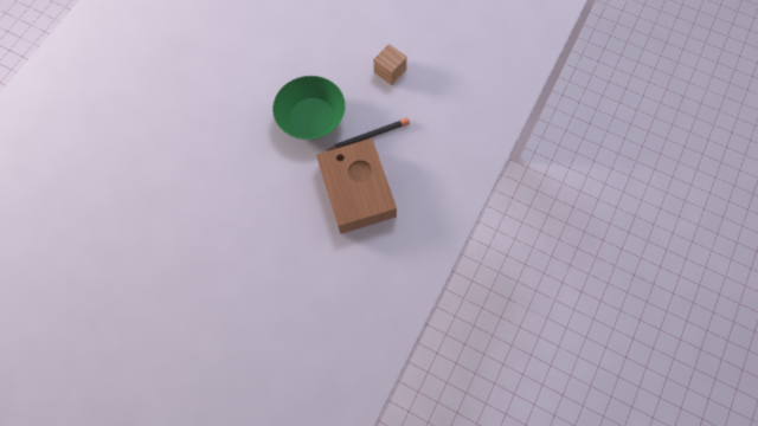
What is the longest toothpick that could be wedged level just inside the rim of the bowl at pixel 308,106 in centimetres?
Approximately 10 cm.
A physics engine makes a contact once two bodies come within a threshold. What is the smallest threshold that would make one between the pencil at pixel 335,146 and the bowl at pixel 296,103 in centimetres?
Approximately 2 cm.
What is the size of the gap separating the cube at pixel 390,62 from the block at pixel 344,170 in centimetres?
Approximately 11 cm.
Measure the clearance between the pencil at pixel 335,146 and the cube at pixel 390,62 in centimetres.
Approximately 6 cm.
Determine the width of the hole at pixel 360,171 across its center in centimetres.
Approximately 3 cm.
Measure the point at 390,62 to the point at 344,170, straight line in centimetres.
Approximately 19 cm.
